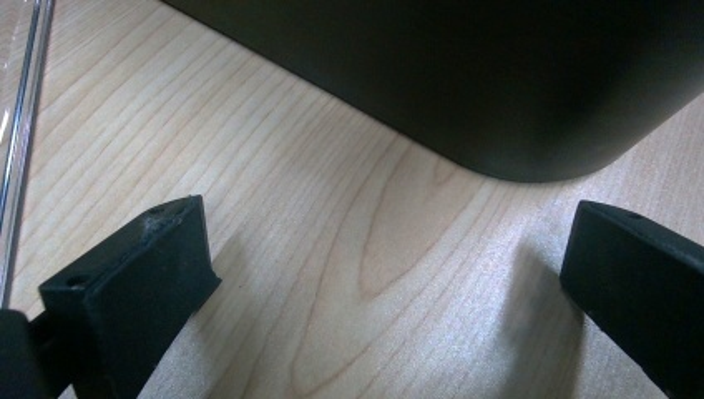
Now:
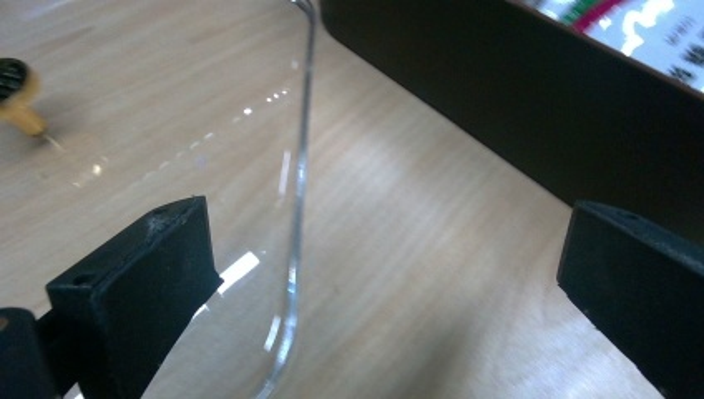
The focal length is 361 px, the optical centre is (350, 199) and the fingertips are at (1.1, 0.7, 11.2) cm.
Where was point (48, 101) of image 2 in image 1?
out of view
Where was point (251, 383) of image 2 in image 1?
out of view
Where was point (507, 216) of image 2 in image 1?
[313, 158]
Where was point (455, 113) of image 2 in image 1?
[249, 38]
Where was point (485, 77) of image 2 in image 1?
out of view
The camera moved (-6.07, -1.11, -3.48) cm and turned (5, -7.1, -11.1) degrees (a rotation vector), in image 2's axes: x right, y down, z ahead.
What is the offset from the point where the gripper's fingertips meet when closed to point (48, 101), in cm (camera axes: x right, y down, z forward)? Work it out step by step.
Same point in image 1: out of view, so can't triangulate
Depth: about 18.3 cm
Right of the camera: about -15.5 cm
Down from the camera: about -5.0 cm
From the fingertips = (right, down, depth) - fingertips = (-15.5, -5.0, 18.3) - (1.1, 0.7, 11.2) = (-16.6, -5.7, 7.1) cm
If I closed now, would that point be between the fingertips? no
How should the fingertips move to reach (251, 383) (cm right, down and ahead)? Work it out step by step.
Same point in image 1: out of view, so can't triangulate
Depth: about 11.8 cm
Right of the camera = (x - centre x) * depth / focal length = (251 - 350) * 11.8 / 361 = -3.2 cm
Down from the camera = (y - centre y) * depth / focal length = (383 - 199) * 11.8 / 361 = 6.0 cm
From the fingertips = (right, down, depth) - fingertips = (-3.2, 6.0, 11.8) - (1.1, 0.7, 11.2) = (-4.3, 5.3, 0.6) cm
If I closed now, would that point be between the fingertips? no
